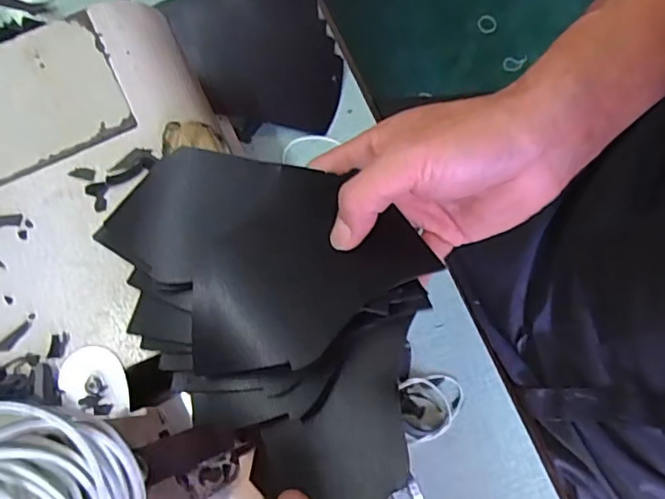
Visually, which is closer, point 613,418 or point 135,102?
point 135,102

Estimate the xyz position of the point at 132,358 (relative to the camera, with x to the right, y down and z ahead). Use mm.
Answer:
(-109, 59, 296)

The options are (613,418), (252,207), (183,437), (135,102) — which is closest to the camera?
(183,437)

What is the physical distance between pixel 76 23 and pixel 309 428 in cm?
29.1

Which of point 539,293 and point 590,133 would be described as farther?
point 539,293

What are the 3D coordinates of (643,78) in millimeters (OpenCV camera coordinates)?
(154, -85, 287)

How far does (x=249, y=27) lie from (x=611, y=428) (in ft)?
1.444

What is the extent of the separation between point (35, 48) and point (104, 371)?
0.693 ft

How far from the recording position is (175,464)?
18.9 cm

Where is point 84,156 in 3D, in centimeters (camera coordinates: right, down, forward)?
(-14.8, -5.6, 32.9)

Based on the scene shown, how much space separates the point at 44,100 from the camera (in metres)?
0.337

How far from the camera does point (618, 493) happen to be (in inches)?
16.26

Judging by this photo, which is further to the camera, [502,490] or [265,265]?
[502,490]

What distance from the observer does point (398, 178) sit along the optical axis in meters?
0.264

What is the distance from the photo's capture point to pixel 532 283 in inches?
17.77

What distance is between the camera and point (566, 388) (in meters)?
0.430

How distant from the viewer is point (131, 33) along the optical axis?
35.5 centimetres

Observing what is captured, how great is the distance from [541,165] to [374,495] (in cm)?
17.9

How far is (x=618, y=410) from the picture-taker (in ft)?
1.343

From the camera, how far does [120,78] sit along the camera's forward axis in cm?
34.3

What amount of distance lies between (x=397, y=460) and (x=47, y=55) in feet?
1.049

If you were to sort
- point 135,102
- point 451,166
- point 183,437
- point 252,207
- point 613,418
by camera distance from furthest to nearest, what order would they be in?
point 613,418 → point 135,102 → point 252,207 → point 451,166 → point 183,437

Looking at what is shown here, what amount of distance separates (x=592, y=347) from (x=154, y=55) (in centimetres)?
37.2
